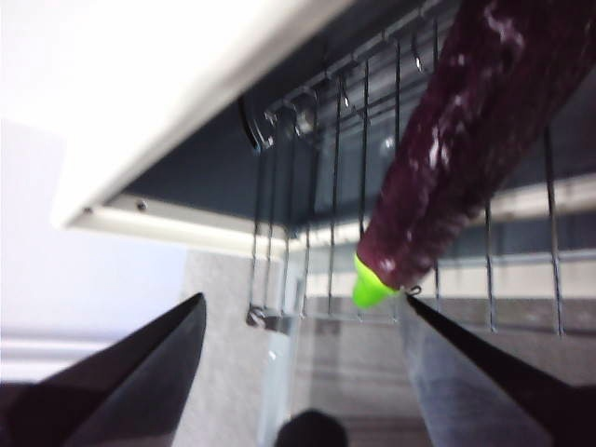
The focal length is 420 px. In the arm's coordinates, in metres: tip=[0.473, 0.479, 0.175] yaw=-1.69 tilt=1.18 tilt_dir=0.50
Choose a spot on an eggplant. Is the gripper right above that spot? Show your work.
Eggplant: pixel (466, 130)
Spot straight below the gripper: (535, 354)
Offset right in the image ≈ 0.049 m (as if seen from straight overhead; perspective puts the point's pixel left of the landing spot)
Offset up in the image ≈ 0.052 m
Image right, in the arm's axes = (cos(yaw), sin(yaw)) = (cos(-1.69), sin(-1.69)) = (-0.119, -0.993)
Image up, in the arm's axes = (-sin(yaw), cos(yaw)) = (0.993, -0.119)
Move = offset right × image right + offset up × image up = 0.049 × (-0.119, -0.993) + 0.052 × (0.993, -0.119) = (0.046, -0.055) m
Target = tip + move = (0.473, 0.479) + (0.046, -0.055) = (0.519, 0.424) m
Distance to move = √(0.046² + (-0.055)²) = 0.072 m
Lined up (within 0.02 m)? 0.072 ≥ 0.02, so no
